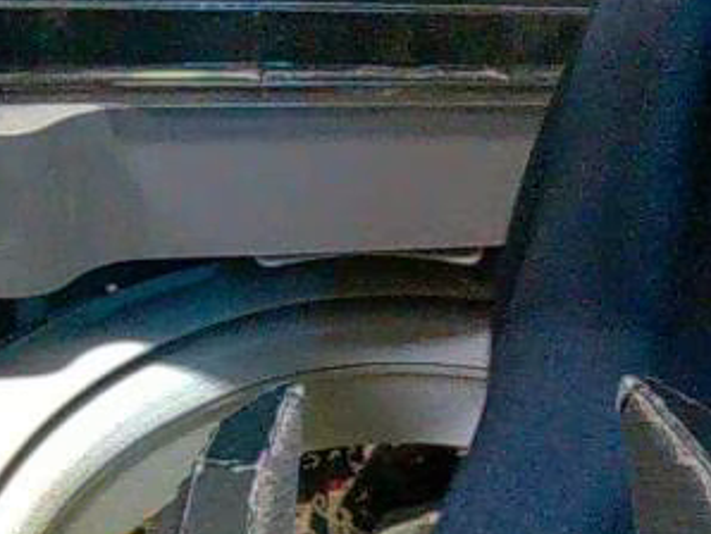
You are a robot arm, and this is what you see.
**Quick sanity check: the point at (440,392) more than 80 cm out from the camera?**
nope

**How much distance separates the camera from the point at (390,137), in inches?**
14.2 in.

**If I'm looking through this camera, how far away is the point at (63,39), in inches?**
12.8 in or so.

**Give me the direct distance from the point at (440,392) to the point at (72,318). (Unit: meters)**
About 0.180 m.

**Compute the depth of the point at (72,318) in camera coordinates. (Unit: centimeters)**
It's about 40.1 cm away.

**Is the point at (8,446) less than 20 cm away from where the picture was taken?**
nope

